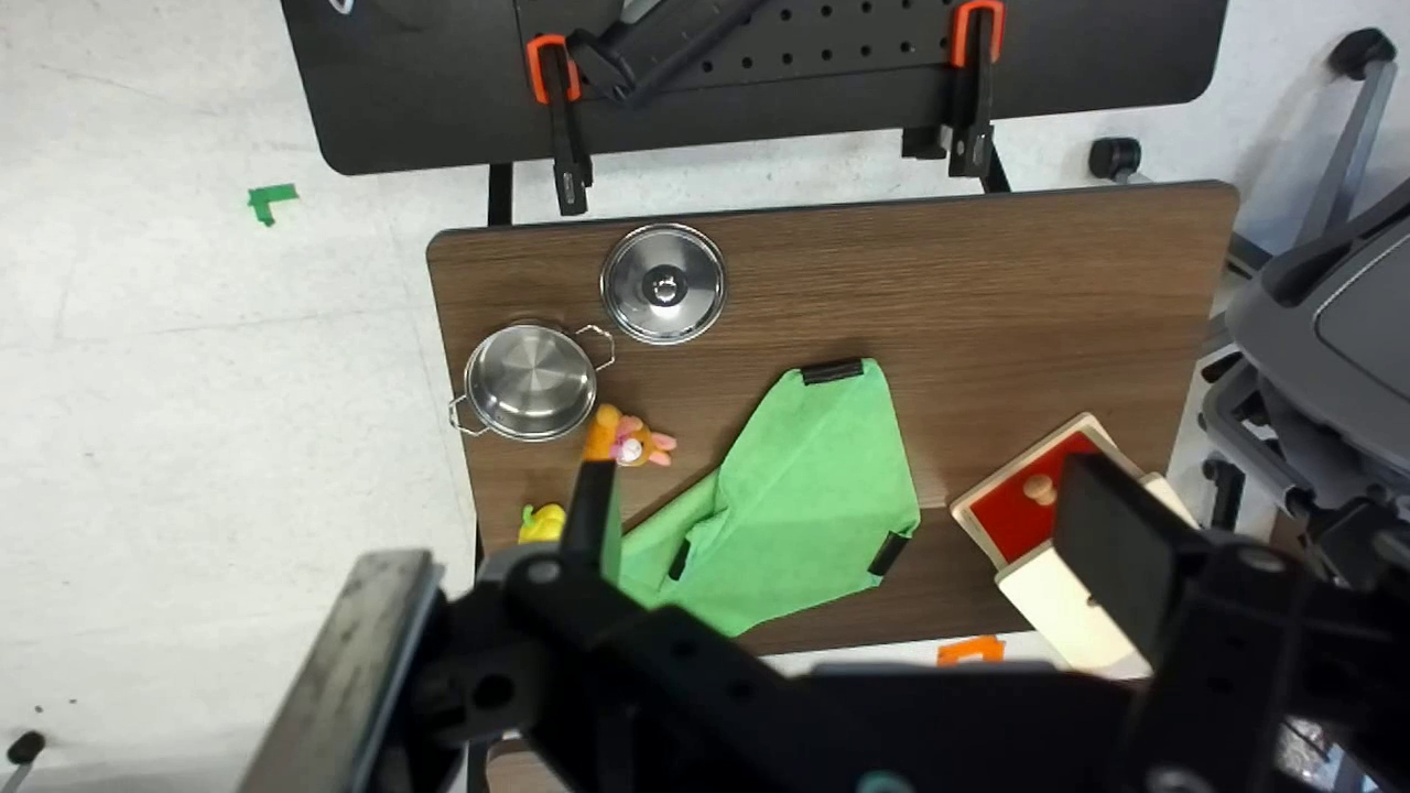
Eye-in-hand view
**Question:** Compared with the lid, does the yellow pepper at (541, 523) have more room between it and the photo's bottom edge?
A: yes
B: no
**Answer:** B

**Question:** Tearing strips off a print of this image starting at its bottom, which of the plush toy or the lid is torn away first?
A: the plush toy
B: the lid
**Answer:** A

